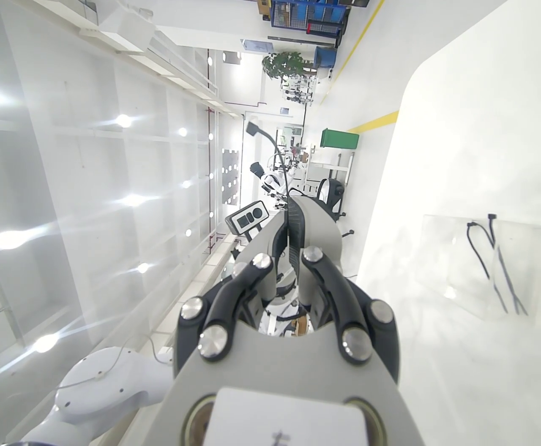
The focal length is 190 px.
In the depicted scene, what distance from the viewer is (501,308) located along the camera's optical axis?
0.186m

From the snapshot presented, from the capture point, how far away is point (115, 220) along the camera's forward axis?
158.13 inches

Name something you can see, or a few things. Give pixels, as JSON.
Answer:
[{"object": "clear tray", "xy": [444, 237]}, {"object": "black zip tie", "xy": [270, 139]}]

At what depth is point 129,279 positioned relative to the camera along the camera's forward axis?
4.372 meters

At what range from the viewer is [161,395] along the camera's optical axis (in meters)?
0.365

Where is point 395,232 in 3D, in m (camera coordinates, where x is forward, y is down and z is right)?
(0.373, 0.048, 0.216)

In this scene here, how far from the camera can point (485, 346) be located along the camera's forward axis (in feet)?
0.639

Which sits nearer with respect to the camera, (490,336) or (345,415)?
(345,415)

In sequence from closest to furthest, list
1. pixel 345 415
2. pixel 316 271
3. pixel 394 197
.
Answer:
pixel 345 415 → pixel 316 271 → pixel 394 197

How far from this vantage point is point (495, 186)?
20.7 centimetres

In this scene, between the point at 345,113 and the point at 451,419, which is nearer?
the point at 451,419

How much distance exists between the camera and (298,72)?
16.268 feet

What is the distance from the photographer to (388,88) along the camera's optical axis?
6.225 feet

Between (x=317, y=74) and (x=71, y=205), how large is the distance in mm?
5992

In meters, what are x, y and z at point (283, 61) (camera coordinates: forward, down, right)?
(4.790, -3.738, -0.076)

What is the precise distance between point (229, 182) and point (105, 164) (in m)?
3.841

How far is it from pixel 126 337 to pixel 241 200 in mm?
4884

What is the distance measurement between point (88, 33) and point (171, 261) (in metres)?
5.266
